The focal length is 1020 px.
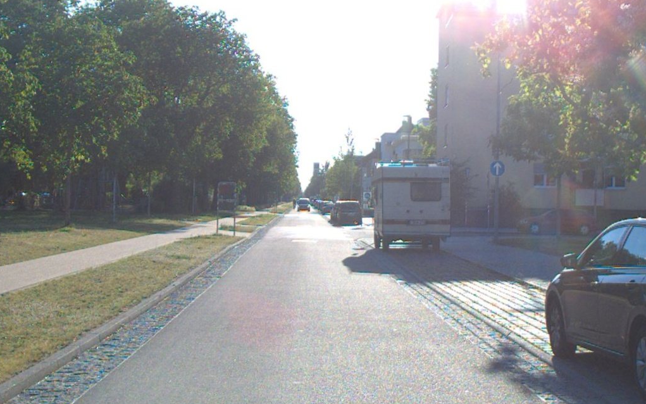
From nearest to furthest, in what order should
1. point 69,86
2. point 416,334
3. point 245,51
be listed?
point 416,334, point 69,86, point 245,51

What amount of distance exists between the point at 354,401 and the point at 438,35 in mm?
72356

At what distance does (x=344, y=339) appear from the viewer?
11.6 metres

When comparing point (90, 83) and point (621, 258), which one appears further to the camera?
point (90, 83)

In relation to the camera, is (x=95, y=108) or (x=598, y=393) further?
(x=95, y=108)

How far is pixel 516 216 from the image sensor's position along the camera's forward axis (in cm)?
6111

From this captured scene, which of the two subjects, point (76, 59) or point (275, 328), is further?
point (76, 59)

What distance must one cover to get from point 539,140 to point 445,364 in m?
25.2

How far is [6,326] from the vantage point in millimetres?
12058

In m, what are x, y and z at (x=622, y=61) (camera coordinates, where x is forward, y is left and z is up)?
(15.85, -4.66, 2.08)

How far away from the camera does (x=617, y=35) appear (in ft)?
51.5

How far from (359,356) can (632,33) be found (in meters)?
7.58

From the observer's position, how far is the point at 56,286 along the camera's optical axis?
1687 centimetres

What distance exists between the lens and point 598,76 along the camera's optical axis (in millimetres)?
16388

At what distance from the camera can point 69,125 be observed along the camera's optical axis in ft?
112

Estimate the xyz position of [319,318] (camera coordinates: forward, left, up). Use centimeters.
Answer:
(1388, 5, -150)

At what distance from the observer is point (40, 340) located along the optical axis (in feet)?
36.8

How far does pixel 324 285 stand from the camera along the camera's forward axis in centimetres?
1949

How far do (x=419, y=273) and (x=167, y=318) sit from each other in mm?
10566

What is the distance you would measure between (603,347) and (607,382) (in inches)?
17.2

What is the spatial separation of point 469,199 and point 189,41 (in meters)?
21.2

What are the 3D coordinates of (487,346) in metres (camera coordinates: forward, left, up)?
(11.51, -1.85, -1.55)

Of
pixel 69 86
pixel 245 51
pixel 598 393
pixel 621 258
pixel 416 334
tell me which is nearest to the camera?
pixel 598 393
